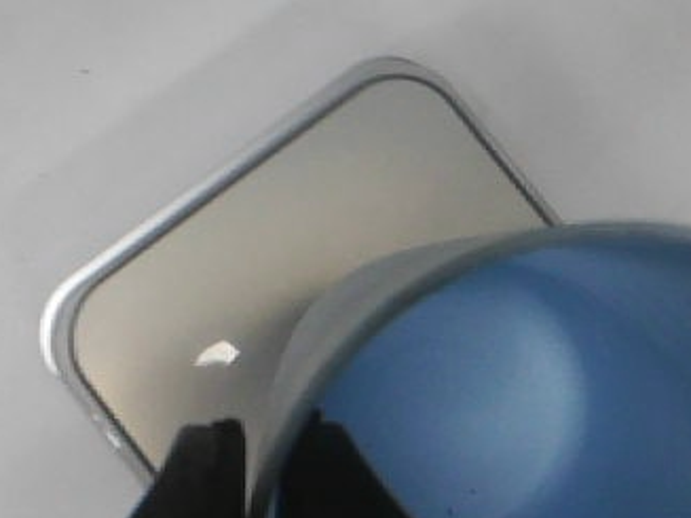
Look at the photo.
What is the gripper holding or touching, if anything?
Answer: The rim of a blue-lined cup
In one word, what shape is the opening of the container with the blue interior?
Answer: Round
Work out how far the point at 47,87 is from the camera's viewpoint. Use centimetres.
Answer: 32.6 centimetres
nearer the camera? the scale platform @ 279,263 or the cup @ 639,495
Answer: the cup
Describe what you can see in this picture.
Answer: A round container with a blue inside and a grey outside is in the foreground, partly cut off by the edge of the photo. Behind it is a flat, beige-grey metallic-looking panel with rounded corners and a silvery rim, resting on a pale surface. Dark gripper fingers show at the bottom.
